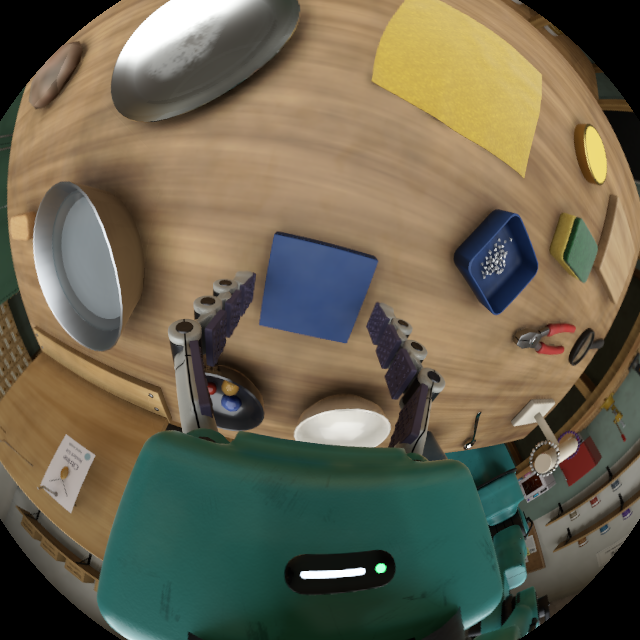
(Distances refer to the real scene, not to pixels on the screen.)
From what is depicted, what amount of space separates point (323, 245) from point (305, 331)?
0.233 ft

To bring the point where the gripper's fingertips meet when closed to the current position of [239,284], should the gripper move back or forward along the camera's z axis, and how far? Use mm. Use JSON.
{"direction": "back", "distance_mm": 21}

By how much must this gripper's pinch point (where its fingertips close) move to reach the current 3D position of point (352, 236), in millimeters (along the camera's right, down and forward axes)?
(28, -54, 8)

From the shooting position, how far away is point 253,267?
0.553 feet

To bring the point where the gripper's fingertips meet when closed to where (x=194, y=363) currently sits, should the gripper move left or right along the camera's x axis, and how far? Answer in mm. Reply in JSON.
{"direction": "left", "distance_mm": 39}

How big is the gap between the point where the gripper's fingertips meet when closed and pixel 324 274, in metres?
0.028

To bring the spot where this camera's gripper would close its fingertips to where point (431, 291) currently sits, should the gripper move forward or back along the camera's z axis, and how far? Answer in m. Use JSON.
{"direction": "forward", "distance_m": 0.030}

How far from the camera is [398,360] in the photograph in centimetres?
11.4

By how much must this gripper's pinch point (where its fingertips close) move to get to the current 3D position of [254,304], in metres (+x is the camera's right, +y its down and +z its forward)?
(-0.051, -0.006, 0.036)

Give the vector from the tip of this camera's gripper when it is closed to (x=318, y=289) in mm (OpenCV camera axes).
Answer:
(3, -15, 16)

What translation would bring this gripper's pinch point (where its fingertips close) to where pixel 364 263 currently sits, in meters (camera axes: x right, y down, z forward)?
(0.035, -0.033, 0.005)

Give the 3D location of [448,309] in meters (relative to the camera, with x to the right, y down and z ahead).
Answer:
(0.120, -0.010, 0.189)

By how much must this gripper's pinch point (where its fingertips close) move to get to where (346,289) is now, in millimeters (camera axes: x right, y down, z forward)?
(24, -15, 16)

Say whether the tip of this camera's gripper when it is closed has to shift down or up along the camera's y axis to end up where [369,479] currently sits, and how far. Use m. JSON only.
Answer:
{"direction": "down", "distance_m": 0.040}

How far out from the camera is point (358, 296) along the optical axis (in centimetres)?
16.8

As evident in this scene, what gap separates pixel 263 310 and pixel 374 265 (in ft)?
0.297

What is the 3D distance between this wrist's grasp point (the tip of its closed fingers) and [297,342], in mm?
65

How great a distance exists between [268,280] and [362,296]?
2.78 inches

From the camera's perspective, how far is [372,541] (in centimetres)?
2.6

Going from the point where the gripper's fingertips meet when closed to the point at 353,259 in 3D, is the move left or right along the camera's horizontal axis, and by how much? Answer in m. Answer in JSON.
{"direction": "right", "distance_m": 0.027}
